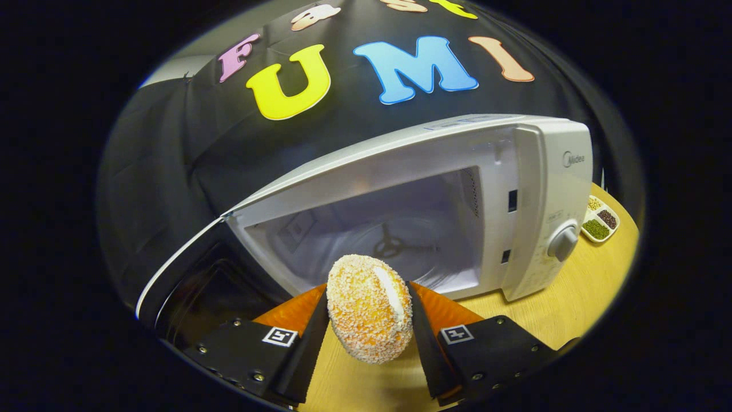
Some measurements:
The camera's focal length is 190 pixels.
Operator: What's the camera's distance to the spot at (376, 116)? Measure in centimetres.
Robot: 45 centimetres
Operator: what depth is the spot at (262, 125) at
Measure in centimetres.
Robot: 49 centimetres
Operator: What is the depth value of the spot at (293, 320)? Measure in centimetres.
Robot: 8 centimetres
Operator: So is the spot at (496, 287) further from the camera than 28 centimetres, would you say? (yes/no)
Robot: no
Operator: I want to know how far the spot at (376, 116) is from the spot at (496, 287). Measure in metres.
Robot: 0.52 metres
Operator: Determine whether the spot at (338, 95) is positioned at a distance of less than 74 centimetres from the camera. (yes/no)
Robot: yes
